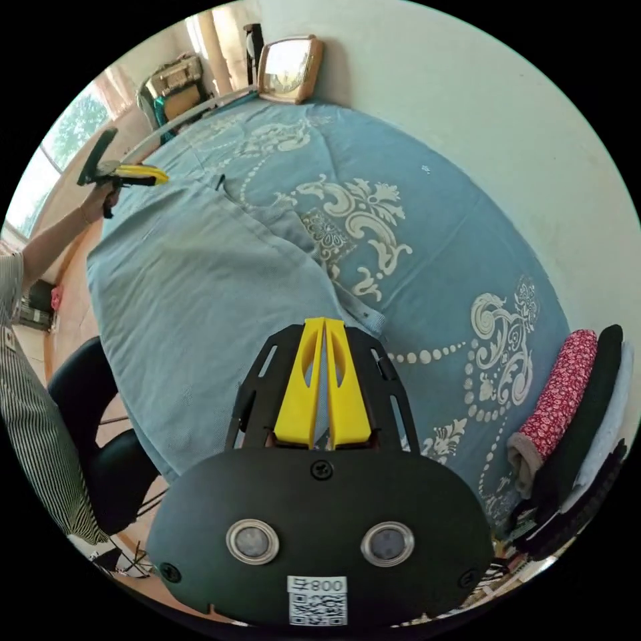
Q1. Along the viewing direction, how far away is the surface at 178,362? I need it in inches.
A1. Maybe 11.3in.

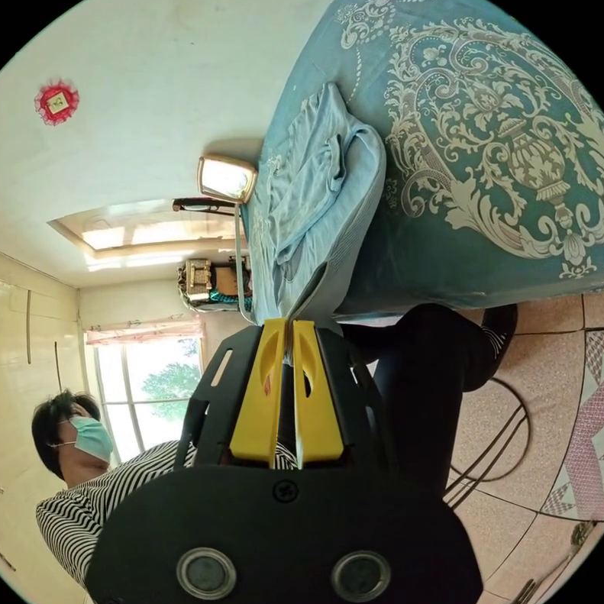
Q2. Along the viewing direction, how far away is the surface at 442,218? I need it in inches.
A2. Maybe 11.7in.

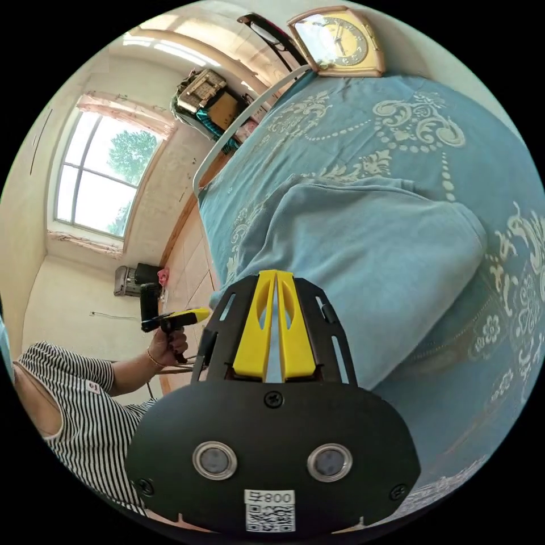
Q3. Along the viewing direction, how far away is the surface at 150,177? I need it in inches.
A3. Maybe 89.4in.

